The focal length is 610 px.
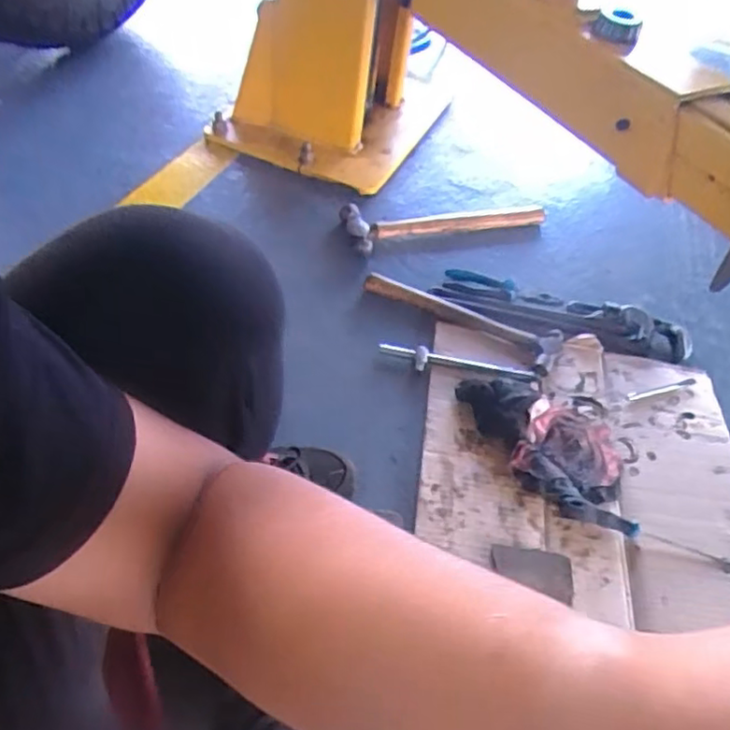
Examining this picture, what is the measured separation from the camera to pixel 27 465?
0.230 metres

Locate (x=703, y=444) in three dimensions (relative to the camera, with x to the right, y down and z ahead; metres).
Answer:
(0.487, 0.116, 0.916)

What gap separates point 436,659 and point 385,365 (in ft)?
2.582

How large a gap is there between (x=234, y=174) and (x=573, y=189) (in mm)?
708

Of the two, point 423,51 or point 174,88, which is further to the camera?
point 423,51

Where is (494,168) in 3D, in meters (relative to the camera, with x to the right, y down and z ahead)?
(0.278, -0.423, 1.373)

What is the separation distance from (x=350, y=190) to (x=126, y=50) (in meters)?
0.732

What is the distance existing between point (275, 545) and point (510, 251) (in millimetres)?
1001

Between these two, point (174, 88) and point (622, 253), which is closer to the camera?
point (622, 253)

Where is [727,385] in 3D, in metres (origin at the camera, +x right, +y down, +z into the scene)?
(0.595, 0.036, 1.050)

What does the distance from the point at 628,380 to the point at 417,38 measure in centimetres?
117.7

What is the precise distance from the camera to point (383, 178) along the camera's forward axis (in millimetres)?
1303

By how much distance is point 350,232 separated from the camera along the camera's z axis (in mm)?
1141

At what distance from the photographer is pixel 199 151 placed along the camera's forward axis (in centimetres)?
132.2

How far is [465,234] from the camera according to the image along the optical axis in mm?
1201

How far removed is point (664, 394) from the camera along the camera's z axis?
38.02 inches

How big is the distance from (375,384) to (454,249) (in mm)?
359

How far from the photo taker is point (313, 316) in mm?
1053

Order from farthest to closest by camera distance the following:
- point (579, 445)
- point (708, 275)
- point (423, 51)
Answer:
1. point (423, 51)
2. point (708, 275)
3. point (579, 445)

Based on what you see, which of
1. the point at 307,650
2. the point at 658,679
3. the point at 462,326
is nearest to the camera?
the point at 658,679

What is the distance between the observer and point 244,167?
128.7 centimetres

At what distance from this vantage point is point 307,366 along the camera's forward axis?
38.85 inches
